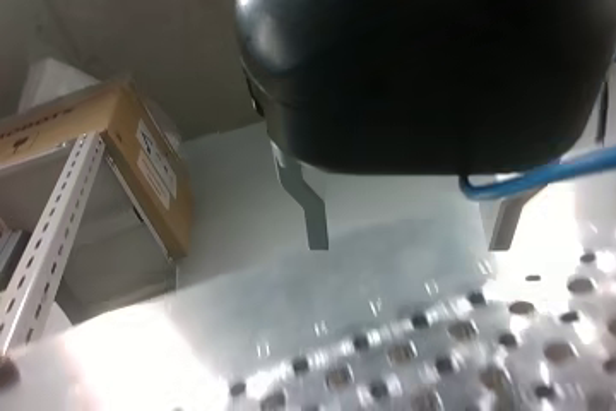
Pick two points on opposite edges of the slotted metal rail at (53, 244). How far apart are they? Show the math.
Physical size ≈ 6.1 cm
Opposite edges: (32, 237), (71, 250)
Size in the image = sqrt((71 - 32)^2 + (250 - 237)^2) = 41 px
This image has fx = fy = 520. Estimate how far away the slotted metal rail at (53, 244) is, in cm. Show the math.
Distance from the camera = focal length * physical size / size in the image = 520 * 6.1 / 41 = 77.4 cm
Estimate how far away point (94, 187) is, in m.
1.220
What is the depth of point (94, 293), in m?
1.358
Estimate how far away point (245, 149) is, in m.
1.998
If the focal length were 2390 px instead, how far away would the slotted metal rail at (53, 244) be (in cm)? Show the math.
Distance from the camera = focal length * physical size / size in the image = 2390 * 6.1 / 41 = 355.6 cm
